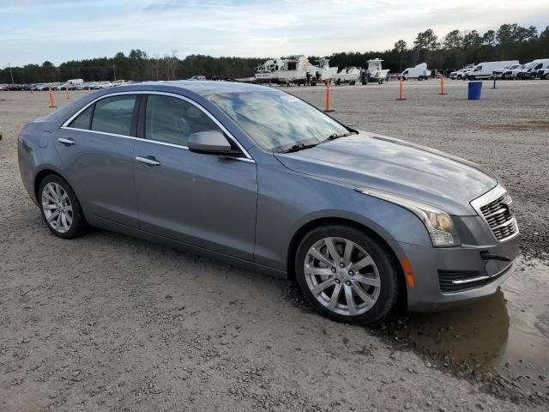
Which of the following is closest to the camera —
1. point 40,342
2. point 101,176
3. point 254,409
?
point 254,409

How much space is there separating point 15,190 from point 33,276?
3.75 meters

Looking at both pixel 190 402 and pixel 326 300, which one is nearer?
pixel 190 402

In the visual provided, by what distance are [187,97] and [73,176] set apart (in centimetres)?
157

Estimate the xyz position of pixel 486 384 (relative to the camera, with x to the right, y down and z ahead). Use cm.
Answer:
(124, 105, 271)

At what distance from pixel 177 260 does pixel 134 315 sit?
3.42 ft

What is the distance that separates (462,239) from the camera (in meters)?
3.02

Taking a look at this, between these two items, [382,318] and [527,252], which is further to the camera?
[527,252]

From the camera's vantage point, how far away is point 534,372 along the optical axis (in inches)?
111

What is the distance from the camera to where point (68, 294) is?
3877 mm

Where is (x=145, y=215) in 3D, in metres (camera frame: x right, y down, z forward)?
(-1.19, 0.09, 4.28)

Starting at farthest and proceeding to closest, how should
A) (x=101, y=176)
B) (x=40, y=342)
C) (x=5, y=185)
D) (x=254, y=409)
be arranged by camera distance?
(x=5, y=185), (x=101, y=176), (x=40, y=342), (x=254, y=409)

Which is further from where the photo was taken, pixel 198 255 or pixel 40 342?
pixel 198 255

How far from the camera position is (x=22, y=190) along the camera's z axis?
23.8 feet

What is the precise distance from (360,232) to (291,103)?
6.63ft

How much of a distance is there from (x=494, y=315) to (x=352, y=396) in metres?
1.49

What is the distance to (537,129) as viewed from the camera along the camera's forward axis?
41.6ft

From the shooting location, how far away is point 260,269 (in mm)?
3709

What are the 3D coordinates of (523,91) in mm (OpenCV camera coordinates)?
(16592, -7625, 30844)

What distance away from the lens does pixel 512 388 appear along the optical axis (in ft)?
8.77

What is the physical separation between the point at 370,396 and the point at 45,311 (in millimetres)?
2554

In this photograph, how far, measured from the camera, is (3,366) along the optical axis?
2.96m

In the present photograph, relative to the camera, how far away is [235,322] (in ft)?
11.3
